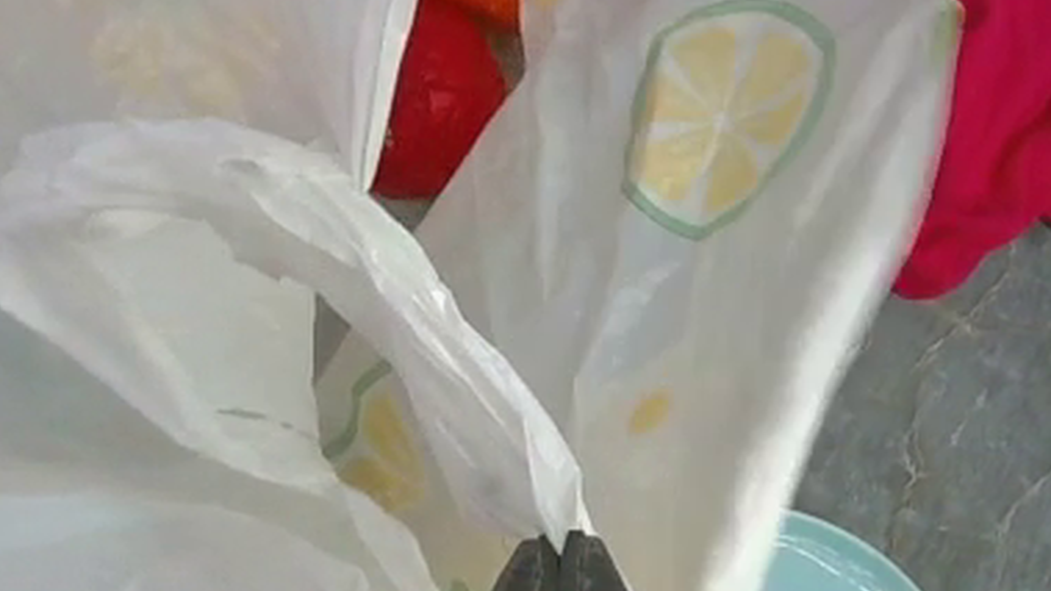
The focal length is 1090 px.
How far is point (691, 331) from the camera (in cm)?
27.2
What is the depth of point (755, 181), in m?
0.275
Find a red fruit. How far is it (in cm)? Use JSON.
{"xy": [450, 76], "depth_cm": 34.4}
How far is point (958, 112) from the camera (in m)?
0.438
